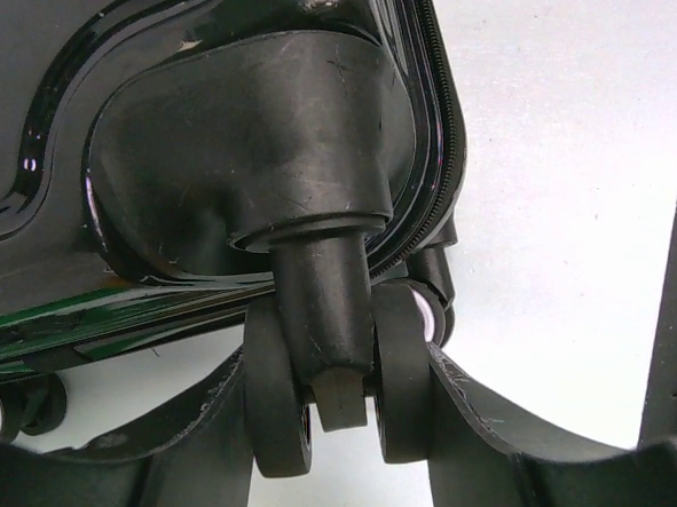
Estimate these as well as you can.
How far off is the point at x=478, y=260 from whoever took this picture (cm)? Around 29.4 centimetres
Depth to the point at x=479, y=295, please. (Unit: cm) Around 29.3 centimetres
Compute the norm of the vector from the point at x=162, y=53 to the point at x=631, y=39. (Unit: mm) Around 297 millimetres
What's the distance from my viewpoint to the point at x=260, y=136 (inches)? Around 3.6 inches
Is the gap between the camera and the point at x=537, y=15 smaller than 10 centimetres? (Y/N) N
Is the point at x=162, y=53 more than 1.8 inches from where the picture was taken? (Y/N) Y
